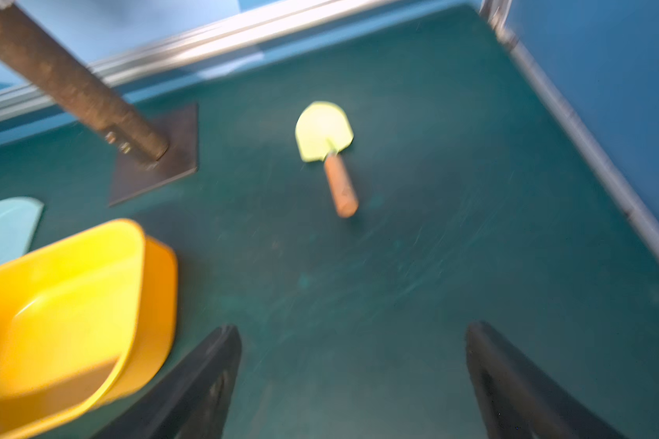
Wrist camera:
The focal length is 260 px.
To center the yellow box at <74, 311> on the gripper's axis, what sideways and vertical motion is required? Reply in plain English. It's 334 millimetres left and 170 millimetres down in the gripper's frame.
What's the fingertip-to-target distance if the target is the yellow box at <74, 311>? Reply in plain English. It's 410 millimetres.
